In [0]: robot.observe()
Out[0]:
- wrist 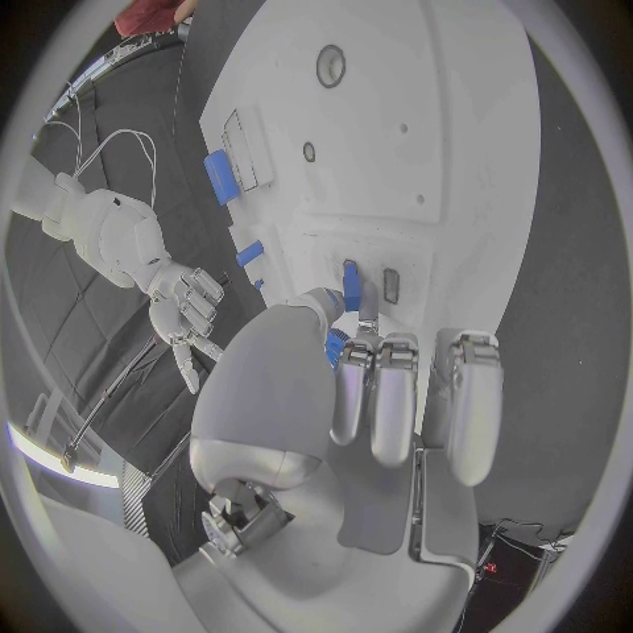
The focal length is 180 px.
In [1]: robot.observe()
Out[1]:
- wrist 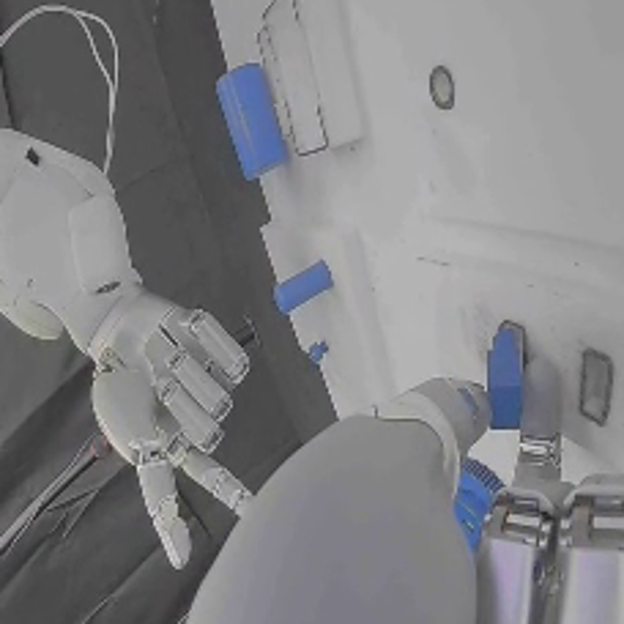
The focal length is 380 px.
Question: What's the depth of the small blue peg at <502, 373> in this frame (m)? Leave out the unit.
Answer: 0.11

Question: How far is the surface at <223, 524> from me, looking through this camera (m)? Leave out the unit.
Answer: 1.08

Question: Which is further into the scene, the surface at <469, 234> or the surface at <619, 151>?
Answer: surface at <469, 234>

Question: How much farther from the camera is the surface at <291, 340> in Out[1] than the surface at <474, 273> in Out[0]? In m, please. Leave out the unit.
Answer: 0.39

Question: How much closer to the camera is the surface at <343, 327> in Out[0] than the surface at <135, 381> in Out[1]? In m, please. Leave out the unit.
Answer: 0.05

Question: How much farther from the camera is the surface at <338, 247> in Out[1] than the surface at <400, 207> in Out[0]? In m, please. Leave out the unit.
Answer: 0.14

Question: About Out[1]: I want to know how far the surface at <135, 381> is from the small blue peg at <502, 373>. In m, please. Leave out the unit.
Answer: 0.24

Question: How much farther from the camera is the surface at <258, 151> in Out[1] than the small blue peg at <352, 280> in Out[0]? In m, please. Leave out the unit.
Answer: 0.12

